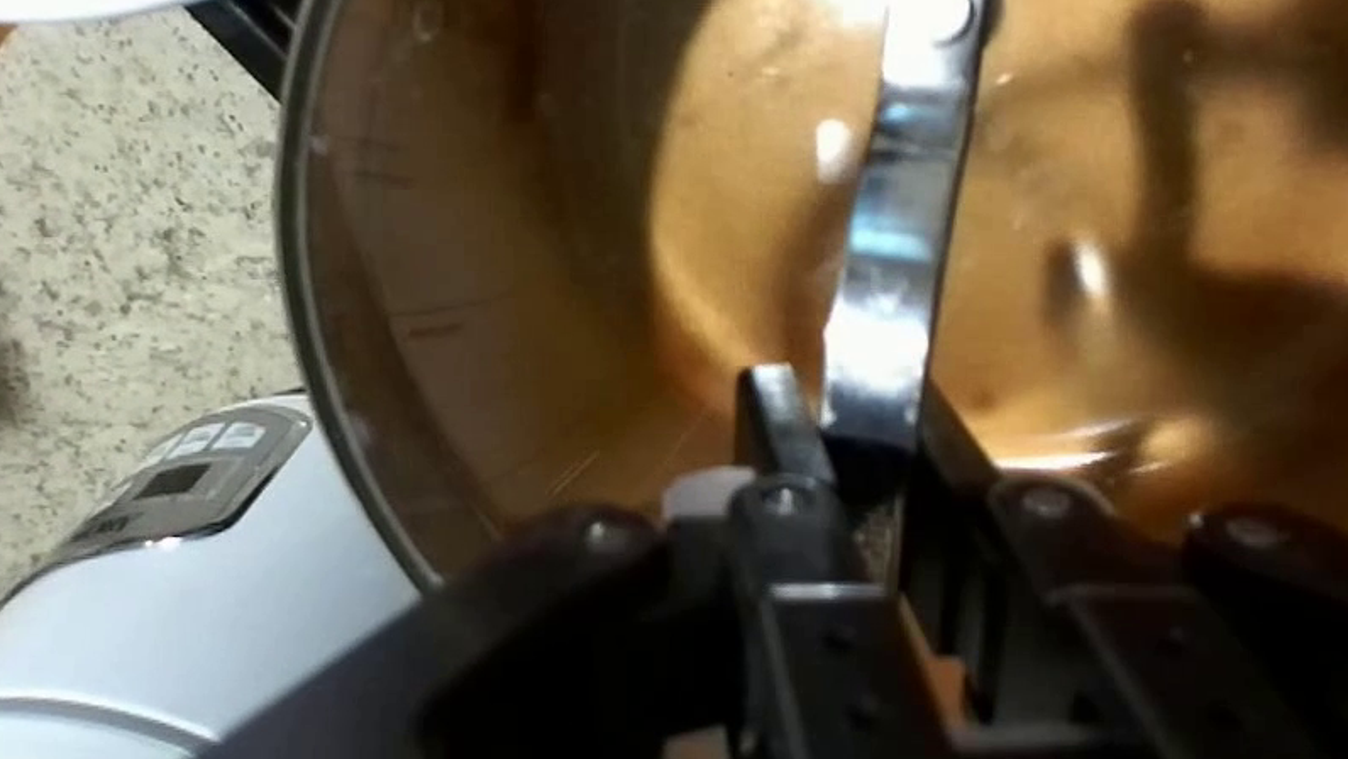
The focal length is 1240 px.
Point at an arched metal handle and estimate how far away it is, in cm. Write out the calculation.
Position in the image: (906, 195)
Opposite edges: (852, 197), (954, 214)
Span in pixels = √((954 - 852)² + (214 - 197)²) = 103 px
Real span ≈ 1.2 cm
Distance from the camera = focal length · real span / span in pixels = 1240 · 1.2 / 103 = 14.4 cm
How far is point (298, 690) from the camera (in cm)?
9.9
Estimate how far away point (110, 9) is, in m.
0.272
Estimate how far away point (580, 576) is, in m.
0.113
